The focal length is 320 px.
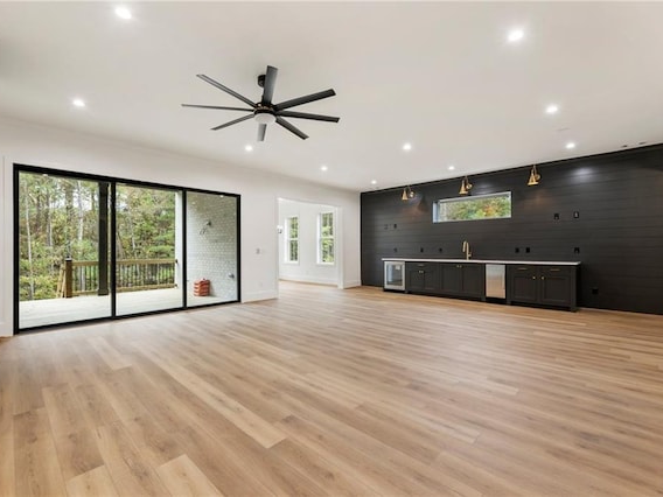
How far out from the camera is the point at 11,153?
427cm

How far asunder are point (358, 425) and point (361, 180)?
6913 mm

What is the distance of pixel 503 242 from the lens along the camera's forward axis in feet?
24.7

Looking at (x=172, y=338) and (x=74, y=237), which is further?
(x=74, y=237)

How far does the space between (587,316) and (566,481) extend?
5.11m

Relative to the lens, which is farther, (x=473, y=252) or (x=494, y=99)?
(x=473, y=252)

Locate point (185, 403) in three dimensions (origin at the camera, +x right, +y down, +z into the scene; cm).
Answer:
(-113, 119, 244)

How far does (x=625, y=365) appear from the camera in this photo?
3338 millimetres

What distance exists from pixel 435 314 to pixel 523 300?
7.18ft

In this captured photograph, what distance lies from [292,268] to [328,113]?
825 cm

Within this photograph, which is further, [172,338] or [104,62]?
[172,338]

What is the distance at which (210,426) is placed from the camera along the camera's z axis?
6.98 feet

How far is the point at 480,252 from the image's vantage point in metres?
7.85

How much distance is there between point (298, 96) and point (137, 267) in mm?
4216

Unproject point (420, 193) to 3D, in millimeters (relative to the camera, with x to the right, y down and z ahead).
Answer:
(2406, -1511, 8905)

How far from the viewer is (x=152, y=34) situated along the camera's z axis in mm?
2617

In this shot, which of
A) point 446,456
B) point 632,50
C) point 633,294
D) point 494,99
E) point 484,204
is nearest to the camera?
point 446,456

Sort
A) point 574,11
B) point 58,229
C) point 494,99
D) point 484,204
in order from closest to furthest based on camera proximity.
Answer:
point 574,11 → point 494,99 → point 58,229 → point 484,204

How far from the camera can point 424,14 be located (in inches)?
97.2

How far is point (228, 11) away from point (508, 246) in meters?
7.16

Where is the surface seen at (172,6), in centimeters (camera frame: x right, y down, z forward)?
(-117, -178, 233)

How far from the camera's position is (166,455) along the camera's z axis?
181cm

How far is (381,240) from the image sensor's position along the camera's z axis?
9.76 m
